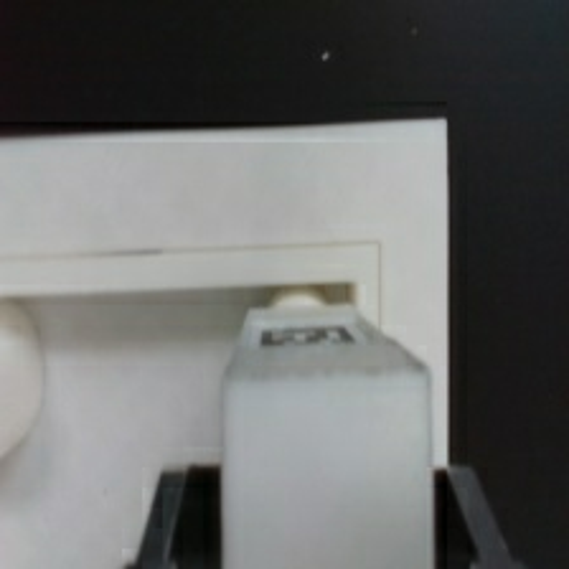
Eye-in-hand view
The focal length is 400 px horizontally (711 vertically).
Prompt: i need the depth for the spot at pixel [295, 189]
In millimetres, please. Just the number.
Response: 121

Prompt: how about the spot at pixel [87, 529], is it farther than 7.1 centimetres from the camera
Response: yes

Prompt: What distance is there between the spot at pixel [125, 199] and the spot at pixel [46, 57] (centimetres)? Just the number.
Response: 5.7

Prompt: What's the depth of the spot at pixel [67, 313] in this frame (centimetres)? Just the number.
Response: 15.3

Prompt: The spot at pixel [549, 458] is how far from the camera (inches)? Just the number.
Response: 6.0

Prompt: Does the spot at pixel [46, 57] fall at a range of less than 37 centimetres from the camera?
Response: yes

